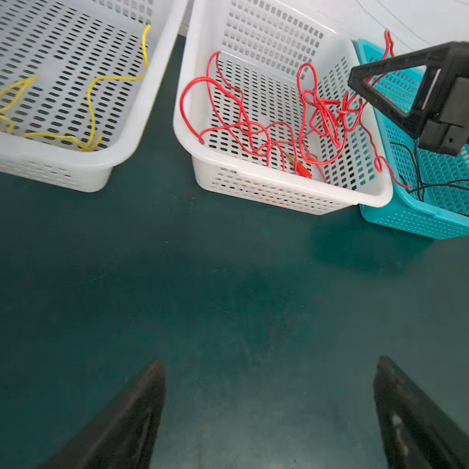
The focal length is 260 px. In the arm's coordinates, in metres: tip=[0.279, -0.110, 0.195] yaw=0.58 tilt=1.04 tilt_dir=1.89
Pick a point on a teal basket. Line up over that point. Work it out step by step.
Teal basket: at (396, 215)
Where the gripper would land: (186, 385)
Gap right in the image ≈ 0.272 m
Gap up in the image ≈ 0.205 m
Image right, in the arm's axes = (cos(yaw), sin(yaw)) = (cos(0.58), sin(0.58)) = (0.836, 0.548)
Image up, in the arm's axes = (-sin(yaw), cos(yaw)) = (-0.548, 0.836)
Move = gap right × image right + gap up × image up = 0.272 × (0.836, 0.548) + 0.205 × (-0.548, 0.836) = (0.115, 0.320) m
Target = tip + move = (0.279, -0.110) + (0.115, 0.320) = (0.394, 0.210) m
Length of the move = √(0.115² + 0.320²) = 0.340 m
Lined up before moving (within 0.02 m)? 0.340 ≥ 0.02, so no
